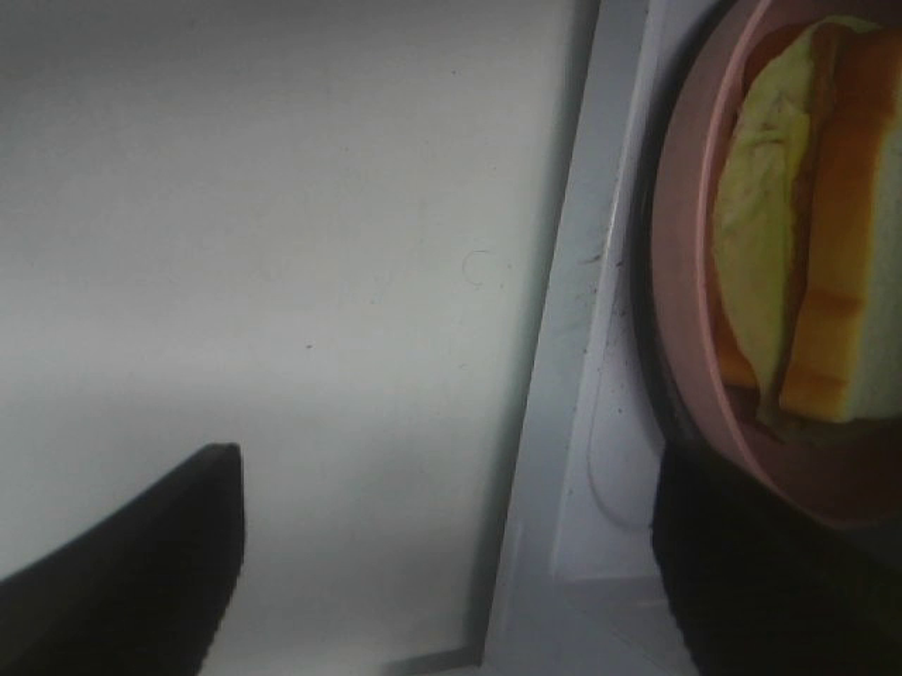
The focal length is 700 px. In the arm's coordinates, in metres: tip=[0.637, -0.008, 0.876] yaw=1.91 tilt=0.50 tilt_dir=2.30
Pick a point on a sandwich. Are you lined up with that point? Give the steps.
Sandwich: at (825, 240)
Spot straight below the gripper: (267, 340)
Offset right in the image ≈ 0.158 m
Offset up in the image ≈ 0.036 m
Image right, in the arm's axes = (cos(yaw), sin(yaw)) = (cos(1.91), sin(1.91)) = (-0.333, 0.943)
Image up, in the arm's axes = (-sin(yaw), cos(yaw)) = (-0.943, -0.333)
Move = offset right × image right + offset up × image up = 0.158 × (-0.333, 0.943) + 0.036 × (-0.943, -0.333) = (-0.087, 0.137) m
Goal = tip + move = (0.637, -0.008) + (-0.087, 0.137) = (0.550, 0.129) m
Distance to move = √((-0.087)² + 0.137²) = 0.162 m
Lined up (within 0.02 m)? 0.162 ≥ 0.02, so no
